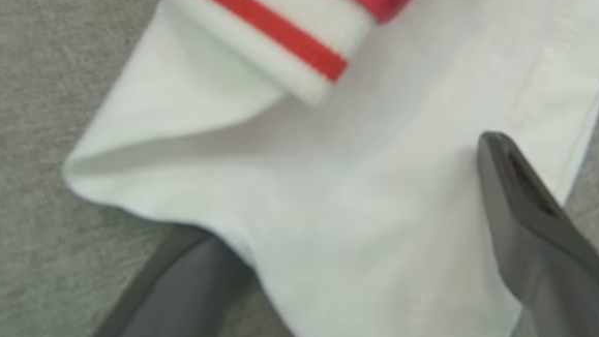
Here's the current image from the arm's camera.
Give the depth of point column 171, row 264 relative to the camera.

Estimated at 3.1in.

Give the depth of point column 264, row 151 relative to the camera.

Estimated at 3.7in.

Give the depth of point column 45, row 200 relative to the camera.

Estimated at 3.4in.

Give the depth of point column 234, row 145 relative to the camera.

Estimated at 3.7in.

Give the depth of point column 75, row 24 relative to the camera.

Estimated at 3.8in.

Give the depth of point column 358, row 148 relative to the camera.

Estimated at 3.9in.

